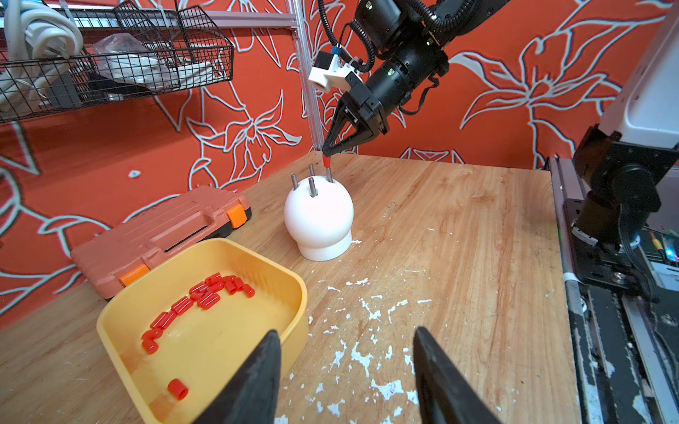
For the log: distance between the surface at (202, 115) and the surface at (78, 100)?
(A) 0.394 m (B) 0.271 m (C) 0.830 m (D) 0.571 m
B
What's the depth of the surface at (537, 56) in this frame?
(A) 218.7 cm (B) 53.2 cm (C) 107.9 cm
B
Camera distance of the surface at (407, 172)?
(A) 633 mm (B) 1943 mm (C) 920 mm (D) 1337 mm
A
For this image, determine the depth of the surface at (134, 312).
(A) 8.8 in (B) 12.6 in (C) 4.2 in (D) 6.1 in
B
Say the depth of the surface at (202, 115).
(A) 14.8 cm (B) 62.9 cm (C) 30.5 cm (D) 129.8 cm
B
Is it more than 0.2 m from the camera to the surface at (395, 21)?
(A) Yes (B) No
A
